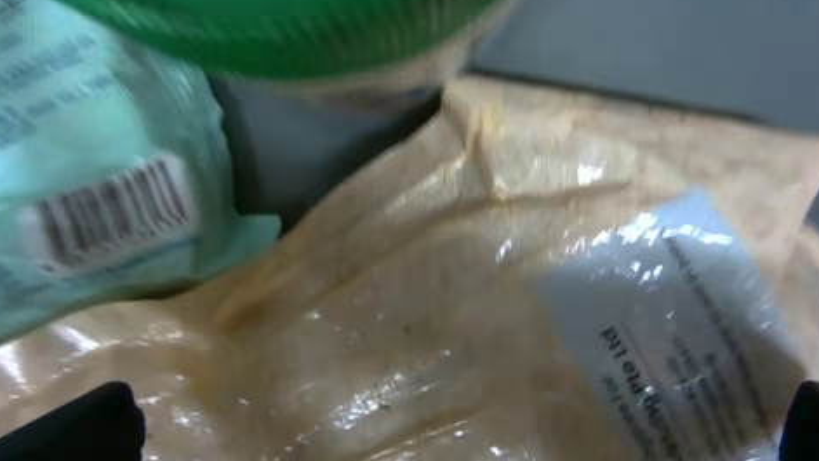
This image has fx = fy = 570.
Which way must the green pack @ [53, 183] move to be centred horizontally in the photo, right or left? Right.
To get the white barcode label @ [126, 214] to the horizontal middle of the wrist-camera image, which way does it need to be moved sideways? Right.
